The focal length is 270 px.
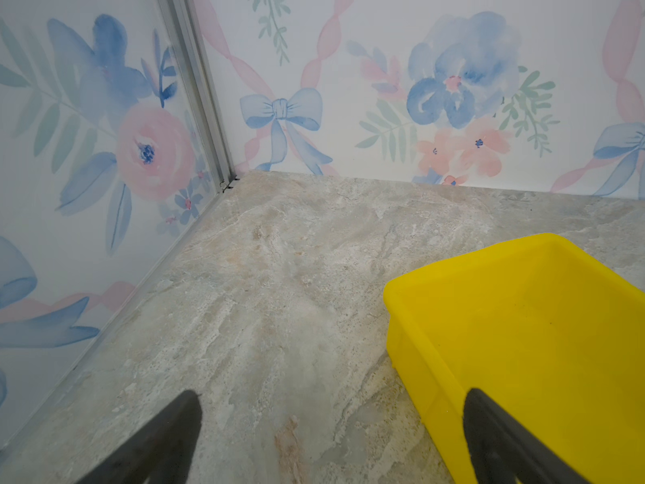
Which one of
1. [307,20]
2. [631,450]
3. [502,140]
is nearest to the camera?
[631,450]

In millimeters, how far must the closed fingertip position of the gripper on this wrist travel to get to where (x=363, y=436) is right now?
139

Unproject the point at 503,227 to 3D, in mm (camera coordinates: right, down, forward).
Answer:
(255, -19, 372)

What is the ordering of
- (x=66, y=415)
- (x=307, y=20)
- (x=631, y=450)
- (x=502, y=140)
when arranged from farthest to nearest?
(x=502, y=140) > (x=307, y=20) > (x=66, y=415) > (x=631, y=450)

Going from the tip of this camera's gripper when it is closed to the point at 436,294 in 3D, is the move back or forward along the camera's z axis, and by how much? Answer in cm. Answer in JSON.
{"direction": "forward", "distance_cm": 12.8}

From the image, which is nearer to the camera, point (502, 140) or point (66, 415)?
point (66, 415)

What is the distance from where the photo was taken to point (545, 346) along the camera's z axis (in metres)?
0.237

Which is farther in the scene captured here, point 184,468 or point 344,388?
point 344,388

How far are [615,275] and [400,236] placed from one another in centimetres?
20.7

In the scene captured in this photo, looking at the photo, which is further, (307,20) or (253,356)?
(307,20)

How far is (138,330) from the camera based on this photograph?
0.279 metres

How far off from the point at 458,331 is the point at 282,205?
0.971ft

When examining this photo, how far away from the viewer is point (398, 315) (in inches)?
7.37

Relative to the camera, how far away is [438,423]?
0.175 metres

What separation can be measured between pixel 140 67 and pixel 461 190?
1.613 feet

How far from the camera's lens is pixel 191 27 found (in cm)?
40.7

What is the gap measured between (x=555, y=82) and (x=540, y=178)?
141 mm

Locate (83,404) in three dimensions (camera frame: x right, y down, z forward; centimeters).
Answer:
(-19.7, 12.6, 23.0)

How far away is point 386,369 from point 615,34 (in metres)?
0.487

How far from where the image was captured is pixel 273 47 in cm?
42.2

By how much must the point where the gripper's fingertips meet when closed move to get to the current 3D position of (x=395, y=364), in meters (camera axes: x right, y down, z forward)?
(0.061, 0.046, 0.138)

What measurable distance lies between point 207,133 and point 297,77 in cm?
18.2

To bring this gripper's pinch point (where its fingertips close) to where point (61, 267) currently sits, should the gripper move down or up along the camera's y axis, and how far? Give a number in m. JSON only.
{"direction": "up", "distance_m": 0.028}

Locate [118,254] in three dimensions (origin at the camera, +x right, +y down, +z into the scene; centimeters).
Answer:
(-25.7, 1.5, 35.3)

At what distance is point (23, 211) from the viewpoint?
0.254 m

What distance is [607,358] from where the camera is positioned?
0.687 feet

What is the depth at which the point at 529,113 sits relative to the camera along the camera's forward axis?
1.326 ft
